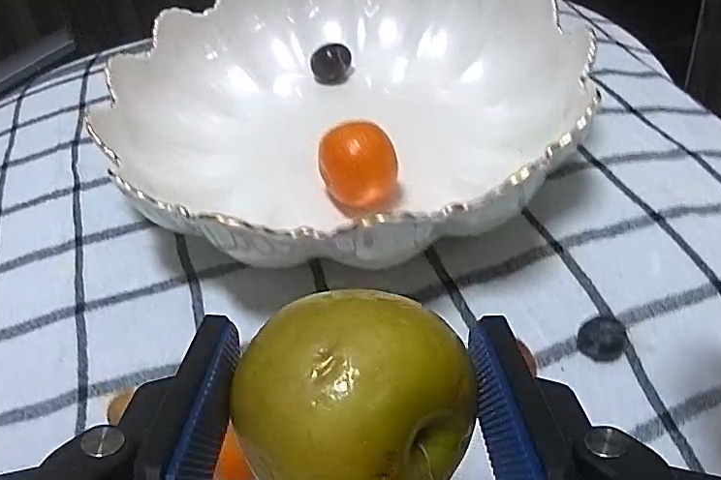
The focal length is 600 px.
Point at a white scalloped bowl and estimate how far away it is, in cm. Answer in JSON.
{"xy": [213, 91], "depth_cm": 39.9}
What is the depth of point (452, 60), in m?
0.406
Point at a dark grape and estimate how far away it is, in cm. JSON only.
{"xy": [331, 63], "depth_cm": 40.4}
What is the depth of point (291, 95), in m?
0.412
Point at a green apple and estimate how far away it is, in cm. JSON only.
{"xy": [351, 405], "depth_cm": 9.1}
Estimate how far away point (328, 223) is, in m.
0.310
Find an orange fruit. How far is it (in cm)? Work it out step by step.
Location: (355, 165)
Endpoints: (320, 177), (397, 159)
Apparent size = sqrt((397 - 320)^2 + (177 - 159)^2) = 79 px
True size ≈ 3.9 cm
Distance = focal length * true size / apparent size = 600 * 3.9 / 79 = 29.6 cm
